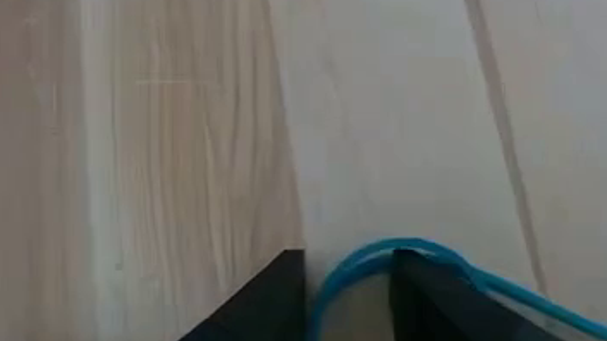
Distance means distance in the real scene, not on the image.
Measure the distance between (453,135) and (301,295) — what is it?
46 millimetres

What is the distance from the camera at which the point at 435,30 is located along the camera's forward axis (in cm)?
11.9

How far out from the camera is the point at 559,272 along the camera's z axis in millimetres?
104

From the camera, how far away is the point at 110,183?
11.3 cm

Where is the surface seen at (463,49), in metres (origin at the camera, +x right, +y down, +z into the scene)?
(0.034, -0.025, 0.117)

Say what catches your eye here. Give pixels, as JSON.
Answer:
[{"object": "blue rubber band", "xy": [353, 259]}]

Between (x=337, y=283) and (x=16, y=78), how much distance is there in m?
0.082

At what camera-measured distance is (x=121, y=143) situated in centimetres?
11.5

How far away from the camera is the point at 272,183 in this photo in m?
0.112

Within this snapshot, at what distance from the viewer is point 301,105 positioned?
0.116 meters

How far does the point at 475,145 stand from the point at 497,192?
0.034ft

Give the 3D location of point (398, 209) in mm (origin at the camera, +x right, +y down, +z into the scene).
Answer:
(18, 8, 109)

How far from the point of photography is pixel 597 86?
114 millimetres

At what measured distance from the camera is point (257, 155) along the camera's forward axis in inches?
4.46

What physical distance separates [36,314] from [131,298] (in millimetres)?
19
